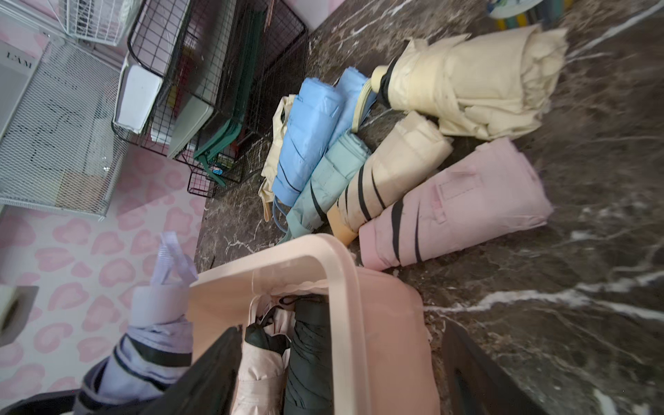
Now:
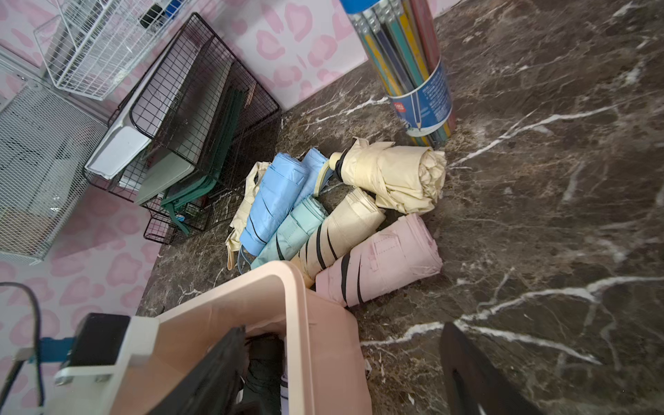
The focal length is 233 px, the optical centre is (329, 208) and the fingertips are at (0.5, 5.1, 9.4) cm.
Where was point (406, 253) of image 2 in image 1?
[492, 197]
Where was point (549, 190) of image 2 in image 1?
out of view
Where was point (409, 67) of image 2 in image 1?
out of view
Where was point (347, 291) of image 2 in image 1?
[400, 248]
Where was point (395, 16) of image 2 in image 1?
out of view
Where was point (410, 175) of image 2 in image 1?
[504, 75]
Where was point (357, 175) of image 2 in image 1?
[411, 93]
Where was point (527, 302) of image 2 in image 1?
out of view
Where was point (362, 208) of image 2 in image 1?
[420, 138]
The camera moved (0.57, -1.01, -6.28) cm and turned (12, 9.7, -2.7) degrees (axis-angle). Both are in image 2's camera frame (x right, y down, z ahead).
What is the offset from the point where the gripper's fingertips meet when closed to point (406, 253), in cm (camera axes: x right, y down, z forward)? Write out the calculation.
In image 1: (492, 197)
Lens distortion: small
Without the rotation = (492, 197) rotated by (-12, -9.7, 2.7) degrees = (440, 251)
Shift in x = 440 - 406 = 34 px
Pixels from centre = 440 - 329 = 111 px
Depth = (focal length · move right - pixels from centre · move ahead) / shift = (233 · 0.57 - 111 · (-6.28)) / 34 = (132.81 - (-697.08)) / 34 = 829.89 / 34 = 24.4 cm
Right of the camera ≈ 8.1 cm
Down from the camera ≈ 4.4 cm
Offset = (right, down, depth) - fingertips = (8.1, 4.4, 24.4) - (0.5, 5.1, 9.4) = (7.6, -0.7, 15.0) cm
Between the fingers? no
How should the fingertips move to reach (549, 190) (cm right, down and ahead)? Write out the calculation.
In image 1: out of view, so can't triangulate
Depth by eye ≈ 23.3 cm
Right of the camera = (x - centre x) · depth / focal length = (549 - 329) · 23.3 / 233 = 22.0 cm
Down from the camera = (y - centre y) · depth / focal length = (190 - 208) · 23.3 / 233 = -1.8 cm
Offset = (right, down, depth) - fingertips = (22.0, -1.8, 23.3) - (0.5, 5.1, 9.4) = (21.5, -6.9, 13.9) cm
Between the fingers? no
